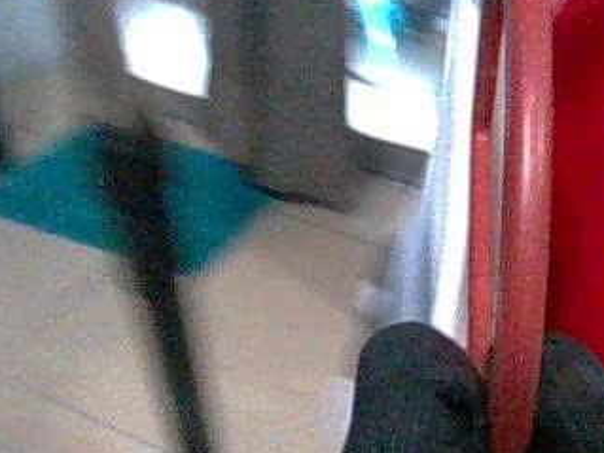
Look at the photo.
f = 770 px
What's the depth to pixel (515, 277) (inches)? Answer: 2.8 inches.
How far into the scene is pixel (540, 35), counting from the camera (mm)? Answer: 75 millimetres.
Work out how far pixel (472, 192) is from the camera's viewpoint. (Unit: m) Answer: 0.142 metres.
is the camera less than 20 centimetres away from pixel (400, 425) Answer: Yes.
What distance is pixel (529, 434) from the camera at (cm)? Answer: 7.0 centimetres.
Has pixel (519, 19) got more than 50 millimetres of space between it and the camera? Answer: Yes.
